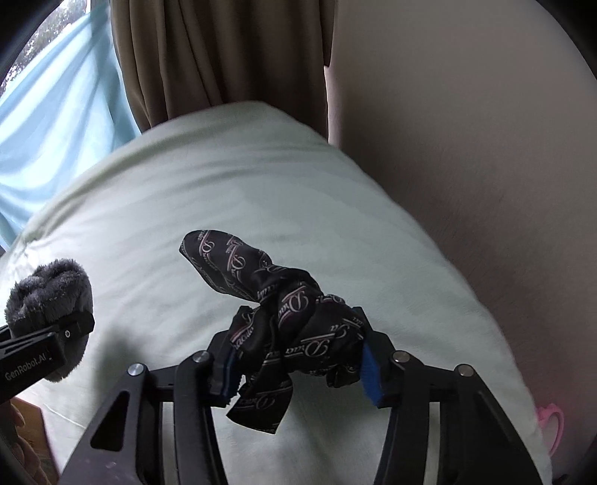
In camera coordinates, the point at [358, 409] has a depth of 11 cm.
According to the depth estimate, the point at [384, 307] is 15 cm from the camera.
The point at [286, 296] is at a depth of 10 cm.
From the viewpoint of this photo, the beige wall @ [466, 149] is 25 cm away.
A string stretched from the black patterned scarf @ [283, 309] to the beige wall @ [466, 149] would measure 35 cm.
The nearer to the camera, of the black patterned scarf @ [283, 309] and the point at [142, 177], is the black patterned scarf @ [283, 309].
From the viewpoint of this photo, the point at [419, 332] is 14 cm away.
